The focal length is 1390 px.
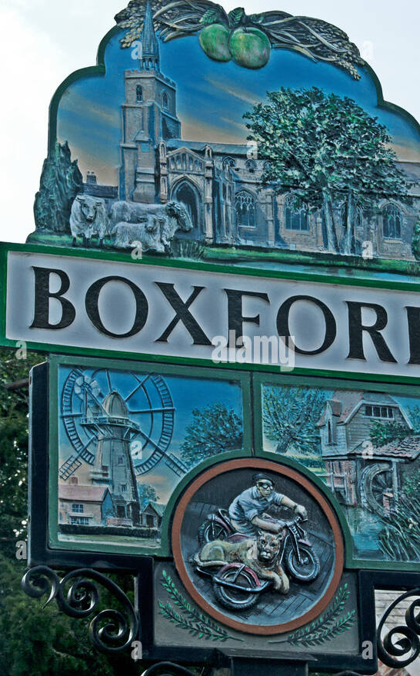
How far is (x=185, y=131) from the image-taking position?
8.19 metres

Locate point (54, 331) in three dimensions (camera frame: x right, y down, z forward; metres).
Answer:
(-0.85, -0.03, 7.61)

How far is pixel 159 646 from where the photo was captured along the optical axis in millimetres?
7077

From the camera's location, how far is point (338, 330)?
8073 millimetres

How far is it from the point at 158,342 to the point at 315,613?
1.72 m

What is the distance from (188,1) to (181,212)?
1388 mm

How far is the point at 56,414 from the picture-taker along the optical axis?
7398 millimetres

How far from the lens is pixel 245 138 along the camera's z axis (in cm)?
830

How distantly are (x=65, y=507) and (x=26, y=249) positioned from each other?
4.88ft

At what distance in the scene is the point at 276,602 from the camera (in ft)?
24.2

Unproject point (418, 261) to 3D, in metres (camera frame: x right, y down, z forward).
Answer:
(1.25, -0.46, 8.35)

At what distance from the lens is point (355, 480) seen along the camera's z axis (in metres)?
7.76

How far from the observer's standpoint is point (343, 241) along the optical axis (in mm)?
8278

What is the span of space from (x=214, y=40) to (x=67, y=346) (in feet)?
7.17

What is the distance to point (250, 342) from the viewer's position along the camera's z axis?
7903 mm

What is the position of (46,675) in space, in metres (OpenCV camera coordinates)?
(-1.32, 2.72, 11.13)

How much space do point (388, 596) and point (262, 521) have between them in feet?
21.4

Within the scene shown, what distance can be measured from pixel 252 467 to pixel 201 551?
1.89ft
